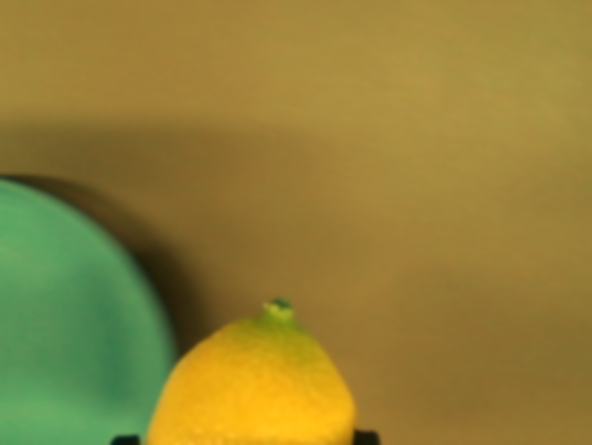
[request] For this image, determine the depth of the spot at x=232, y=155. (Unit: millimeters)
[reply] 267 mm.
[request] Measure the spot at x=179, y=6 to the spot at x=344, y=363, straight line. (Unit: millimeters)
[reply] 192 mm.
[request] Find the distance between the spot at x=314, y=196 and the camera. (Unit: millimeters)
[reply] 272 mm.
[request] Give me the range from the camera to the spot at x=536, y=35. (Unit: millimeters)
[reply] 262 mm.
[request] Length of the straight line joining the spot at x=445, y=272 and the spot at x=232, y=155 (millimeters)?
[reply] 121 mm.
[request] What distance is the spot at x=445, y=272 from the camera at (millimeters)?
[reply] 279 mm.
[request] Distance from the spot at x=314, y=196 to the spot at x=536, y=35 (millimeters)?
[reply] 127 mm.
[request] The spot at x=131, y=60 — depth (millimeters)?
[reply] 259 mm.
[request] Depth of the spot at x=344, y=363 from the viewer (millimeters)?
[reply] 286 mm.
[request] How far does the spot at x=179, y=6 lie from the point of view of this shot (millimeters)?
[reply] 256 mm.
